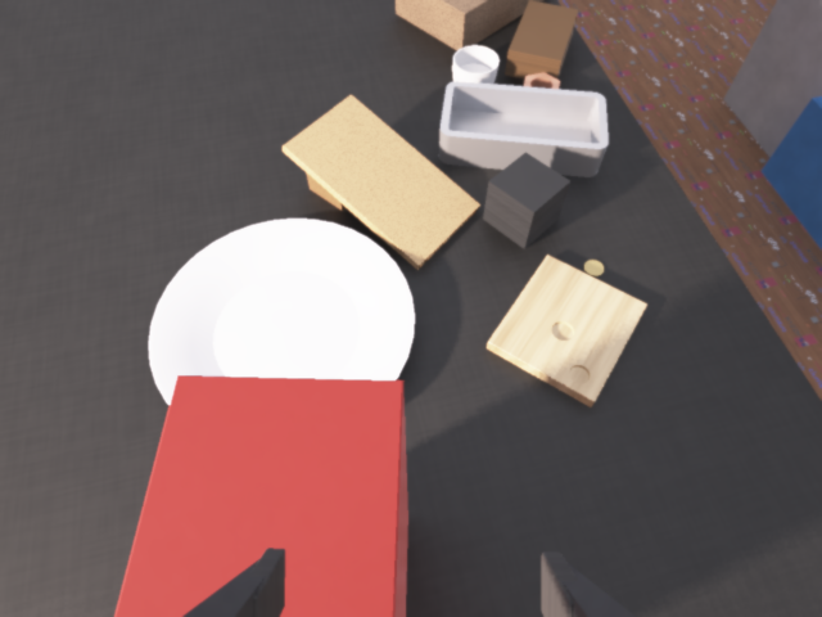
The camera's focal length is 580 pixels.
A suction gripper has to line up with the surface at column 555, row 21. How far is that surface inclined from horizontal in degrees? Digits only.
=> 0
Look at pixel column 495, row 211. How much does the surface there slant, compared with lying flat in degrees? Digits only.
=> 90
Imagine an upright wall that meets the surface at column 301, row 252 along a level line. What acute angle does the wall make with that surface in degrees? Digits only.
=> 68
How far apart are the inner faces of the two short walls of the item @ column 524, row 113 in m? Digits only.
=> 0.153
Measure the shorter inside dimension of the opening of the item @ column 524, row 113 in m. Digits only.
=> 0.070
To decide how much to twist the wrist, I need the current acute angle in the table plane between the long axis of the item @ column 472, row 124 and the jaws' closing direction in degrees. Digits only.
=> 7
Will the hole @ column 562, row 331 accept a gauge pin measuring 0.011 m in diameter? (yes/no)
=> yes
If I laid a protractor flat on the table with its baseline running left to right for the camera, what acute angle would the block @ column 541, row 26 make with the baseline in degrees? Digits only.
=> 71
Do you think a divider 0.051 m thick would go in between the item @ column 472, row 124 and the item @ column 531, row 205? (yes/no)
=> no
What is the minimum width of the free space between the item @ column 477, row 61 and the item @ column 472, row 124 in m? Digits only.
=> 0.029
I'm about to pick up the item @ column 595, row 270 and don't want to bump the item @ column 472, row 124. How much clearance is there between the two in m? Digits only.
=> 0.109
